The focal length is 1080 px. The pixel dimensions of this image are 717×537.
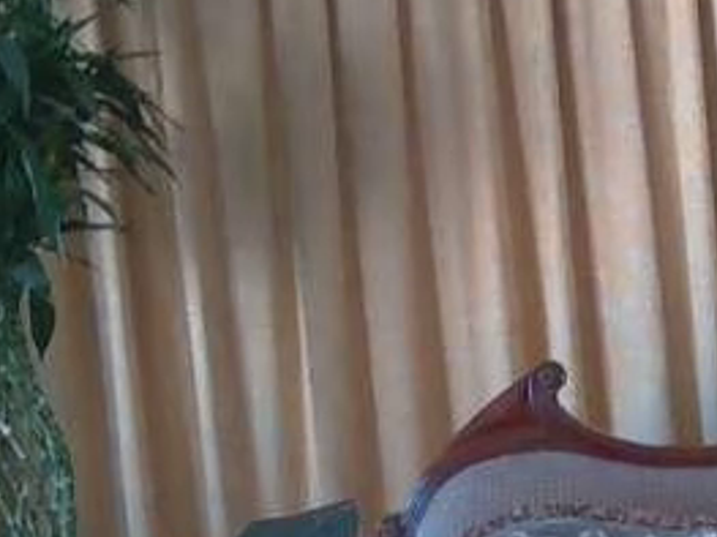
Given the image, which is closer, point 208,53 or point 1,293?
point 1,293

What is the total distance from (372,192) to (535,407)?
2.670ft

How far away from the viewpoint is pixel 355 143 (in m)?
2.62

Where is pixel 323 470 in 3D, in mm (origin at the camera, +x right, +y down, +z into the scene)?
(-79, 489, 2663)

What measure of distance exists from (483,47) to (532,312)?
64.1 cm

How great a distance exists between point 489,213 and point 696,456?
0.85 metres

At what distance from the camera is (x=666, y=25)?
2.46 meters

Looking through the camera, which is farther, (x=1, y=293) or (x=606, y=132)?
(x=606, y=132)

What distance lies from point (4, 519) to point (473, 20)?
4.786ft

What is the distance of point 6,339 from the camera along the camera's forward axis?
2.07m

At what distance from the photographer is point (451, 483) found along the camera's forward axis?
6.524 feet

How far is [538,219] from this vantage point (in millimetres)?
2530

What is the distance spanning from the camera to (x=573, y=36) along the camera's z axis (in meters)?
2.50

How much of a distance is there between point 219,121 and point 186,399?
0.67 metres

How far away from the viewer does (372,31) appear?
260.6 cm

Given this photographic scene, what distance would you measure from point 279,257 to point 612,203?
0.81 metres

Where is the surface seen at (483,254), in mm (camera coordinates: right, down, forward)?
(300, -33, 2556)

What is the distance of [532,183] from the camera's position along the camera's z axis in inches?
99.63

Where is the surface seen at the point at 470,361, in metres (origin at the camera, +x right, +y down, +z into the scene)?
(0.269, 0.222, 2.571)

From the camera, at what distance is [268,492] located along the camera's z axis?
8.803 ft
